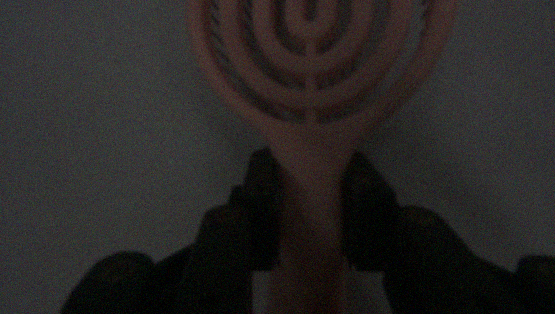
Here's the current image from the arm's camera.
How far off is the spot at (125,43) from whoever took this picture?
4.4 inches
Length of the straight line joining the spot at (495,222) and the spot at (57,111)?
6.9 inches
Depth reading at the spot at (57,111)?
4.3 inches
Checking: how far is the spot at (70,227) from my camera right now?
4.3 inches
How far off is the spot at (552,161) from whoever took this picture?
4.4 inches
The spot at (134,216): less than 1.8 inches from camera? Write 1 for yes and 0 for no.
0
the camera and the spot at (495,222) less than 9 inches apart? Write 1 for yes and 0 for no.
1
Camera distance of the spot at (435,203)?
4.4 inches
